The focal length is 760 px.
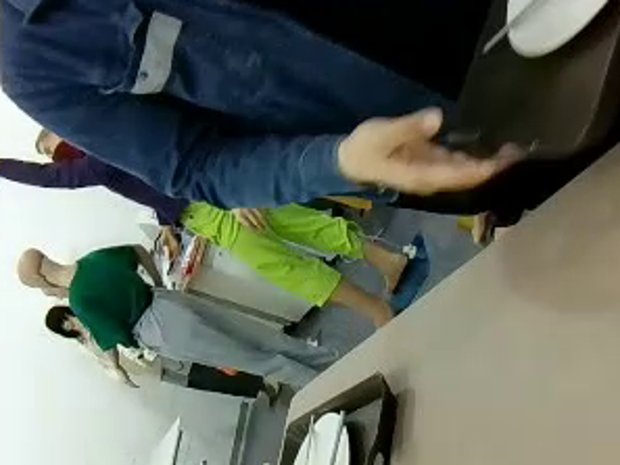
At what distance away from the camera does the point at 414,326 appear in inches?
35.87

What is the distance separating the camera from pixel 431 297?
89.7 centimetres

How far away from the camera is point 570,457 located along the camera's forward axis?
21.15 inches

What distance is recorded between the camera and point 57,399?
4561 millimetres

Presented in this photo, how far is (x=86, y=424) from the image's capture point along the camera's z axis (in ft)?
14.97

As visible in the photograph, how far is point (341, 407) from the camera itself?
1.01 metres

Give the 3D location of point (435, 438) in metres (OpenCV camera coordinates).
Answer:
(0.130, 0.214, 0.763)

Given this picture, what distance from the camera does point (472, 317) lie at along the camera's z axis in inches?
30.54

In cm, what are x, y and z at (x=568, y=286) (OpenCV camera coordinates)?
(22.1, 4.4, 62.3)

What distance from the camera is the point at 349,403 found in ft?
3.22

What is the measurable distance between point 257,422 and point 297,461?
151.03 inches

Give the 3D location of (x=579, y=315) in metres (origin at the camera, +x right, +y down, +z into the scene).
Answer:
(0.220, 0.066, 0.591)

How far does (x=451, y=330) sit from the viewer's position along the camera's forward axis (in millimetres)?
815
